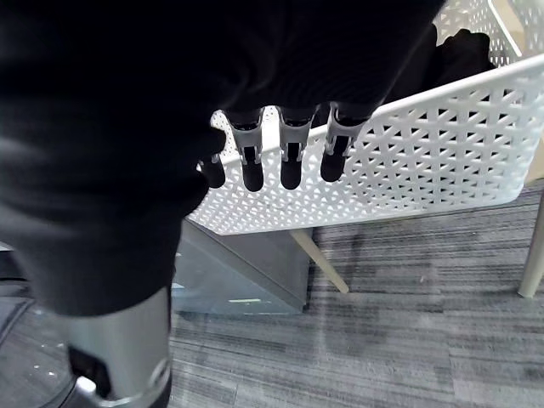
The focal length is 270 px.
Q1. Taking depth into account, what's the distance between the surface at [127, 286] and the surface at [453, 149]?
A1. about 0.179 m

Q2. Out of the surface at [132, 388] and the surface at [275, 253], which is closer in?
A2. the surface at [132, 388]

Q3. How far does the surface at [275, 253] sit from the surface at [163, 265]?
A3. about 0.564 m

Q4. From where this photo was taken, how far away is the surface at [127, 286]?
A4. about 0.063 m

